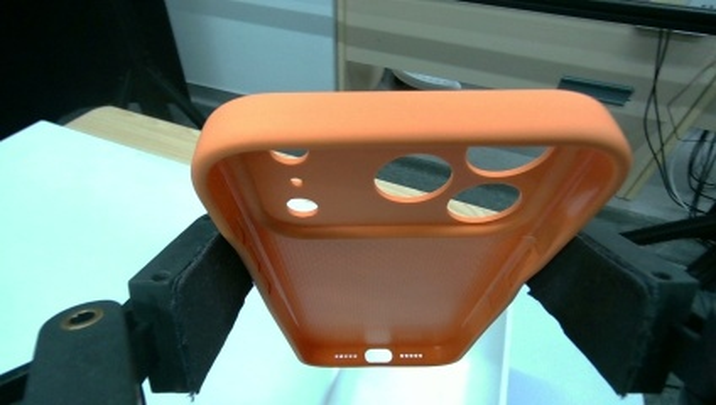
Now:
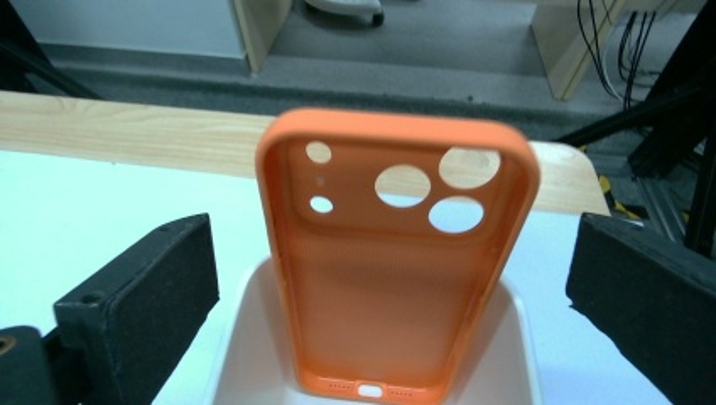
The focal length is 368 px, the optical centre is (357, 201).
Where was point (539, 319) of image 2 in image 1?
[537, 343]
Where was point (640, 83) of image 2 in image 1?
[709, 196]
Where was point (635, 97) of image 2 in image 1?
[702, 208]
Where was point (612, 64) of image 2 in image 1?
[680, 175]
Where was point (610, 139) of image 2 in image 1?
[670, 245]
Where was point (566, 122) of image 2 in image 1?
[625, 220]
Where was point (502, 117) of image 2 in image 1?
hidden
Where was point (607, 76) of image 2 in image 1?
[673, 184]
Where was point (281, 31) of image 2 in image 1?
hidden
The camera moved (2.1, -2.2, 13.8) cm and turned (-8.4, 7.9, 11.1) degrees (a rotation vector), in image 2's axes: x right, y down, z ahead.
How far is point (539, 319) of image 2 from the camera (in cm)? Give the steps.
Match in image 1: (537, 343)
Lens distortion: small
Corrected for the turn = (537, 343) rotated by (8.4, -7.9, -11.1) degrees = (489, 249)
Disparity in y = 249 - 319 = -70 px
Pixels from centre = 249 - 201 = 48 px
Depth = (focal length * move down - pixels from centre * move ahead) / disparity = (368 * (-2.2) - 48 * 13.8) / (-70) = (-809.6 - 662.4) / (-70) = -1472 / (-70) = 21.0 cm
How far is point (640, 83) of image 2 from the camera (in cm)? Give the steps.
Match in image 1: (709, 196)
Lens distortion: small
Corrected for the turn = (709, 196) rotated by (8.4, -7.9, -11.1) degrees = (618, 88)
Disparity in x = 618 - 640 = -22 px
Pixels from centre = 618 - 357 = 261 px
Depth = (focal length * move right - pixels from centre * move ahead) / disparity = (368 * 2.1 - 261 * 13.8) / (-22) = (772.8 - 3601.8) / (-22) = -2829 / (-22) = 128.6 cm
